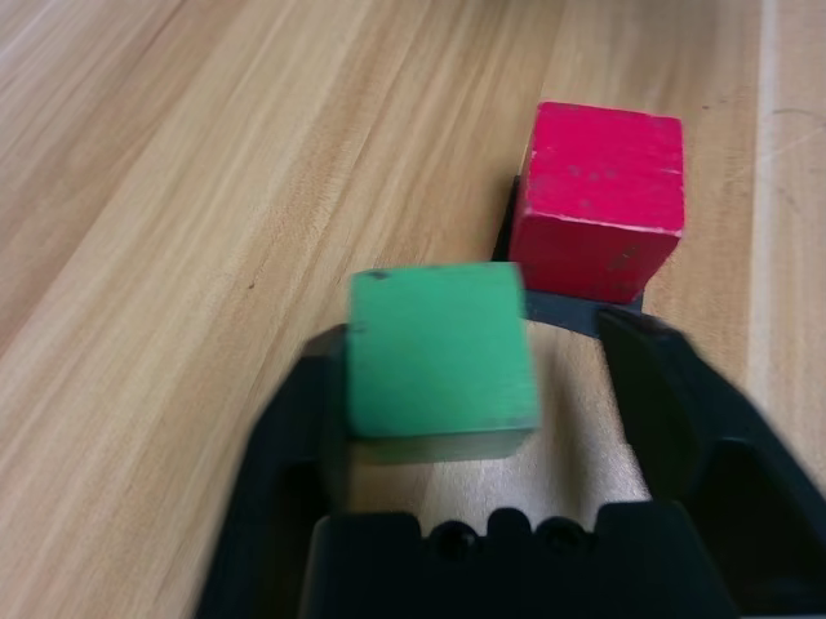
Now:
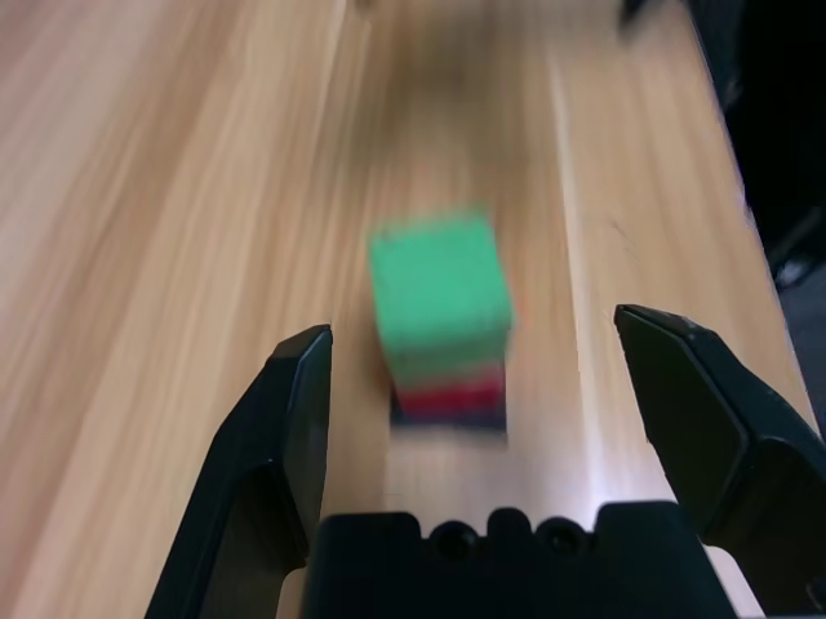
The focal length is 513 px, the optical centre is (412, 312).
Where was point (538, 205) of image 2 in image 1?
[724, 79]
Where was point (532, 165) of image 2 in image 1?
[723, 32]
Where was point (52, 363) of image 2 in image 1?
[88, 128]
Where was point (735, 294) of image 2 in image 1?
out of view
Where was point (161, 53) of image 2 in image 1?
out of view
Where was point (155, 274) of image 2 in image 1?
[230, 61]
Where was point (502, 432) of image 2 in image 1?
hidden
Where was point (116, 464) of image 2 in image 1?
[136, 254]
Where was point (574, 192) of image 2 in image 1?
[776, 72]
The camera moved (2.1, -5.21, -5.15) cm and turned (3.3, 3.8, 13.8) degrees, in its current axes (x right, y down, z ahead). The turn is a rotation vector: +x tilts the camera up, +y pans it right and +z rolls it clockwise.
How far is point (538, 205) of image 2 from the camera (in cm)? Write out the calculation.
Same point in image 1: (724, 79)
Lens distortion: small
Without the rotation = (724, 79) rotated by (-3.3, -3.8, -13.8) degrees = (616, 61)
Disparity in y = 61 - 205 = -144 px
Pixels from centre = 61 - 312 = -251 px
Depth = (focal length × move down - pixels from centre × move ahead) / disparity = (513 × (-5.21) - (-251) × (-5.15)) / (-144) = (-2672.73 - 1292.65) / (-144) = -3965.38 / (-144) = 27.5 cm
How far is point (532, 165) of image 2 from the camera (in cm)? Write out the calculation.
Same point in image 1: (723, 32)
Lens distortion: small
Without the rotation = (723, 32) rotated by (-3.3, -3.8, -13.8) degrees = (603, 20)
Disparity in y = 20 - 165 = -145 px
Pixels from centre = 20 - 312 = -292 px
Depth = (focal length × move down - pixels from centre × move ahead) / disparity = (513 × (-5.21) - (-292) × (-5.15)) / (-145) = (-2672.73 - 1503.8) / (-145) = -4176.53 / (-145) = 28.8 cm
